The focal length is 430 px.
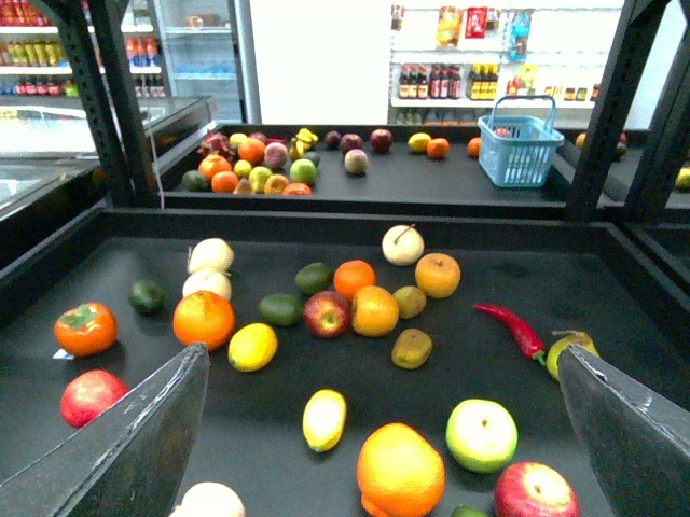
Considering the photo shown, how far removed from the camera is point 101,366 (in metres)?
0.69

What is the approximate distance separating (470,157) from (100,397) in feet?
4.97

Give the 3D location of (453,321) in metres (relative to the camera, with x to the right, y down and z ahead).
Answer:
(0.197, 0.105, 0.779)

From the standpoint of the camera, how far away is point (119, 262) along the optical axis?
97.3 cm

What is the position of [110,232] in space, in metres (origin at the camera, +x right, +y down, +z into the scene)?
(-0.581, -0.079, 1.059)

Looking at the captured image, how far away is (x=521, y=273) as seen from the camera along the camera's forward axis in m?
0.92

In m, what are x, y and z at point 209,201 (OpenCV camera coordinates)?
(-0.355, -0.163, 1.126)

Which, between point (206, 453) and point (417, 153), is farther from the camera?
point (417, 153)

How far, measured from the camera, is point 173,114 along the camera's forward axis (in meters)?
1.70

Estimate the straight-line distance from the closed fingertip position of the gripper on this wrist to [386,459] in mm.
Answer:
405

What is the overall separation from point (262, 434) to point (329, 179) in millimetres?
1046

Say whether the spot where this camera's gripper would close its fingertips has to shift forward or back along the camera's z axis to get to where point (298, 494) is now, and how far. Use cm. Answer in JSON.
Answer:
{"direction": "forward", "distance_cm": 40.8}

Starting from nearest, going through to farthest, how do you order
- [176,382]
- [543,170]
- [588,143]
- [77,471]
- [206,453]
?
[77,471], [176,382], [206,453], [588,143], [543,170]

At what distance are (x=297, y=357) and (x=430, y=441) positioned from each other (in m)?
0.25

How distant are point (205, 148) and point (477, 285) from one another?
1090 millimetres

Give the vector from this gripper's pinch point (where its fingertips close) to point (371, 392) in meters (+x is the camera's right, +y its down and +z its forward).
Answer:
(0.032, 0.170, 0.539)

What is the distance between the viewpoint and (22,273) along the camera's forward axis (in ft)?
2.63

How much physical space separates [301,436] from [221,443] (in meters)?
0.11

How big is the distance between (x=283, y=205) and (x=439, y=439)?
0.74m

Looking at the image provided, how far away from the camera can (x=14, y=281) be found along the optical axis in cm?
78.5

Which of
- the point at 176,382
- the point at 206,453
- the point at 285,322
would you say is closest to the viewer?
the point at 176,382

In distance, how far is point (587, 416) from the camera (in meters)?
0.09

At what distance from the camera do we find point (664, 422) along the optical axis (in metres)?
0.07

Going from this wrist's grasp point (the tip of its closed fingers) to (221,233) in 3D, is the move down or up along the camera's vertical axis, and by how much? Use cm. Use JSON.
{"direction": "up", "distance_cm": 9.7}

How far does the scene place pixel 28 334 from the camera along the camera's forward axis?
760 mm

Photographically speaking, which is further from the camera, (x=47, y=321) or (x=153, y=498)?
(x=47, y=321)

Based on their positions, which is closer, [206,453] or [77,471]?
[77,471]
